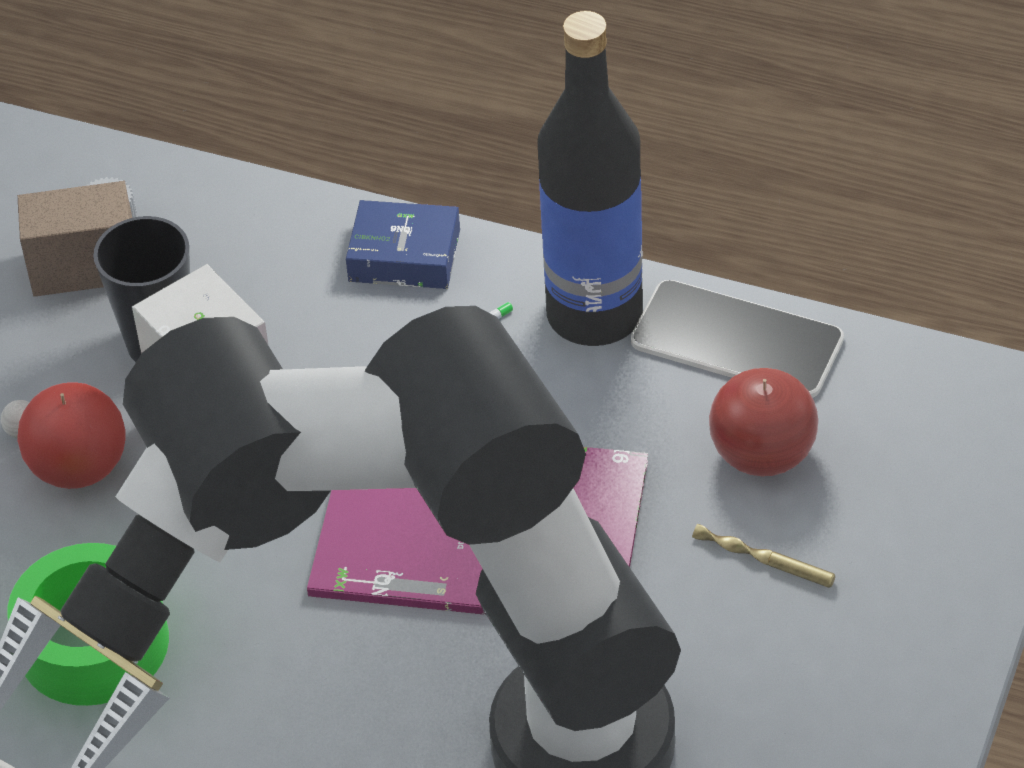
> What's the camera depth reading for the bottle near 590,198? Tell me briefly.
Around 2.27 m.
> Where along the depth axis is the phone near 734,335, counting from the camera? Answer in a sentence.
I'd say 2.38 m.
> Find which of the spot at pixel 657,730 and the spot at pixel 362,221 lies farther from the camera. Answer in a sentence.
My answer is the spot at pixel 362,221.
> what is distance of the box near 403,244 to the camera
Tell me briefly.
2.43 m.
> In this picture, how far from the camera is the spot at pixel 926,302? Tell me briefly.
3.45 m or so.
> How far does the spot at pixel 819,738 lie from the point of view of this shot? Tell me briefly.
About 2.14 m from the camera.
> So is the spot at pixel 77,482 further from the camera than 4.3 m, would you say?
No
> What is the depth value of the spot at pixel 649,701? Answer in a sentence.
The depth is 2.13 m.
